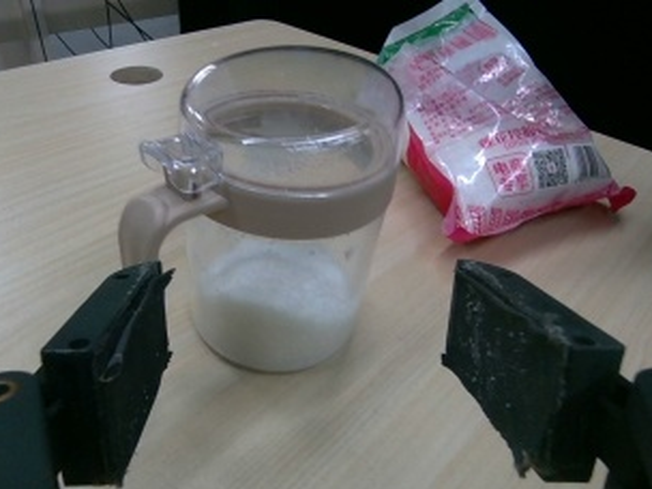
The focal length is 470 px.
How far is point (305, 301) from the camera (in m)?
0.173
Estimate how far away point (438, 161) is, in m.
0.279
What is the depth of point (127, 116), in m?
0.376
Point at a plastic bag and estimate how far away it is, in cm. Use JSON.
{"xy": [507, 166], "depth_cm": 26.1}
